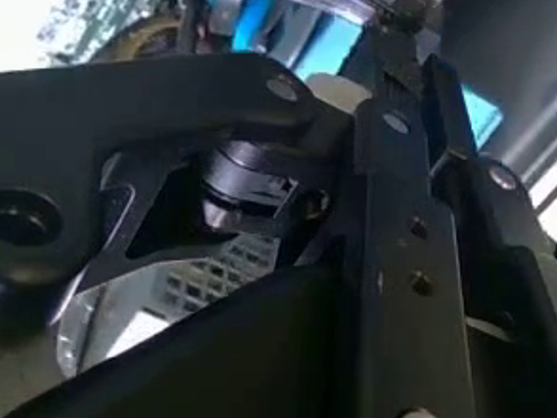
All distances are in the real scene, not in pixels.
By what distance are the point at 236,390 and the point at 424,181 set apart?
46mm

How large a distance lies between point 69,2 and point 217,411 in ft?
0.89

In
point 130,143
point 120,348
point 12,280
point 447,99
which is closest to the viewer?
point 12,280

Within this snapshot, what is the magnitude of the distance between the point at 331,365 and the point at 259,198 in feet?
0.12

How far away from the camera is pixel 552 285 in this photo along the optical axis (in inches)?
3.53

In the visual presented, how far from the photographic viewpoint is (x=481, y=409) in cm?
8.0

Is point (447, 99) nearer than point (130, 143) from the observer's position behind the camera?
No

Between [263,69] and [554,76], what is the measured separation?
0.391 feet

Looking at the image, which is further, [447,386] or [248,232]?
[248,232]

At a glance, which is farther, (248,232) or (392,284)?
(248,232)

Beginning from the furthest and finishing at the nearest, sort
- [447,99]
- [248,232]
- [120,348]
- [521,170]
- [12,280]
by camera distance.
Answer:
1. [120,348]
2. [521,170]
3. [447,99]
4. [248,232]
5. [12,280]

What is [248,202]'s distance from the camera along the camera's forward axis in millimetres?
109

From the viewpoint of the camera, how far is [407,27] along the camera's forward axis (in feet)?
0.48

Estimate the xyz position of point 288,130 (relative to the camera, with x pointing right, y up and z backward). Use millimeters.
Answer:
(1, 11, -105)

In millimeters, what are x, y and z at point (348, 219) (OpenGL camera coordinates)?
(9, -1, -94)

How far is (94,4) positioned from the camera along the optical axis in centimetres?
30.9

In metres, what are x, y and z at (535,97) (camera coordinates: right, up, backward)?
(0.072, 0.031, -0.204)

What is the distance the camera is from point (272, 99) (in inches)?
4.17

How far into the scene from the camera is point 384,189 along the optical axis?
9.7 centimetres

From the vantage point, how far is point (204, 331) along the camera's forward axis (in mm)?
77

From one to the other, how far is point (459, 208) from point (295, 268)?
3.9 centimetres

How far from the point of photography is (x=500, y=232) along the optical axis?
10.6cm

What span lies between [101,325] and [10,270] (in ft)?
0.59
